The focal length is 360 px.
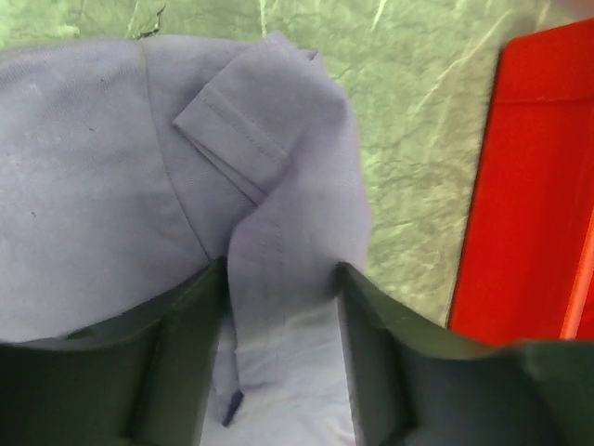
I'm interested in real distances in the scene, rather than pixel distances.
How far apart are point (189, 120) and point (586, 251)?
208mm

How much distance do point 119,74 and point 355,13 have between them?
0.111m

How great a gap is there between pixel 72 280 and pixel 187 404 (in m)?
0.059

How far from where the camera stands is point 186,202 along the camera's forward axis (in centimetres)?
13.8

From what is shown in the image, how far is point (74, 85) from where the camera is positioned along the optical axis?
0.113 meters

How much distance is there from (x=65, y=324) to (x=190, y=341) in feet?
0.165

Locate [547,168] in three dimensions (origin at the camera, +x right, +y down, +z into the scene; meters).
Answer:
(0.147, -0.033, 0.210)

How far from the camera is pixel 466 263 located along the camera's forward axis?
26.0 centimetres

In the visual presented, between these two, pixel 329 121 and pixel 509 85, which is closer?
pixel 329 121

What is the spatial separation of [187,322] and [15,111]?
0.265ft

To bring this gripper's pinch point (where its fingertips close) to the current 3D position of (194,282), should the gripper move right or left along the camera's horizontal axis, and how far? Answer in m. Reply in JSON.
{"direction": "left", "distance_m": 0.028}

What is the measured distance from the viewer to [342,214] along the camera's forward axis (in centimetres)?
14.6

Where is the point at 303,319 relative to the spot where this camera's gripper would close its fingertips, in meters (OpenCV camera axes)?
(0.009, 0.022, 0.005)

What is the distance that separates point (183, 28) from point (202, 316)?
0.102 metres

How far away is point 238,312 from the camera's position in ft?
0.475

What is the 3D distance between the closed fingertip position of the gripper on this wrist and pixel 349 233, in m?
0.031

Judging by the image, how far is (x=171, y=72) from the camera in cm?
12.6

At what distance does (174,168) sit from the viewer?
0.439 feet

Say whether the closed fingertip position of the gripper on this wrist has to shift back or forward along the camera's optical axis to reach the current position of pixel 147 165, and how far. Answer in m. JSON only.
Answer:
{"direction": "back", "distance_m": 0.020}

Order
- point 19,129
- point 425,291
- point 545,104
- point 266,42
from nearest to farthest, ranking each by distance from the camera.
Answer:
point 19,129, point 266,42, point 545,104, point 425,291

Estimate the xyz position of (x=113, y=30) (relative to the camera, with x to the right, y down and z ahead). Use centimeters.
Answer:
(-5.9, -6.3, 11.7)

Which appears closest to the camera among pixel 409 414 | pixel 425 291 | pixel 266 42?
pixel 409 414

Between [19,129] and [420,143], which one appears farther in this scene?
[420,143]

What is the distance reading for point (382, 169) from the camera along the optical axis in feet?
0.660

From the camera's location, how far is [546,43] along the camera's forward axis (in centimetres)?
21.2

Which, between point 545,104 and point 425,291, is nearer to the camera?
point 545,104

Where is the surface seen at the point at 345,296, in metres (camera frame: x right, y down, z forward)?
(0.020, 0.028, 0.143)
